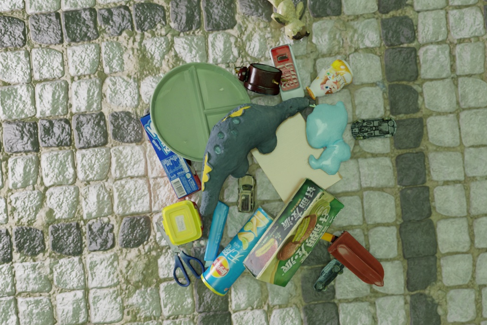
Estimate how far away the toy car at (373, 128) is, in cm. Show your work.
Edges: (350, 130), (396, 126)
Physical span ~ 10.8 cm
Apparent span = sqrt((396 - 350)**2 + (130 - 126)**2) = 46 px
Focal length ~ 430 px
Distance from the camera = focal length * physical span / apparent span = 430 * 10.8 / 46 = 101.0 cm
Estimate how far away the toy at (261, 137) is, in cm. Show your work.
Edges: (309, 100), (200, 213)
Physical span ~ 34.3 cm
Apparent span = sqrt((309 - 200)**2 + (213 - 100)**2) = 157 px
Distance from the camera = focal length * physical span / apparent span = 430 * 34.3 / 157 = 93.9 cm
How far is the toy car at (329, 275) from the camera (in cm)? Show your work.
Edges: (314, 288), (341, 262)
Physical span ~ 8.6 cm
Apparent span = sqrt((341 - 314)**2 + (288 - 262)**2) = 37 px
Distance from the camera = focal length * physical span / apparent span = 430 * 8.6 / 37 = 99.9 cm
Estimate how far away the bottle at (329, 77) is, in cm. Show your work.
Edges: (308, 94), (350, 67)
Physical span ~ 11.4 cm
Apparent span = sqrt((350 - 308)**2 + (94 - 67)**2) = 50 px
Distance from the camera = focal length * physical span / apparent span = 430 * 11.4 / 50 = 98.0 cm
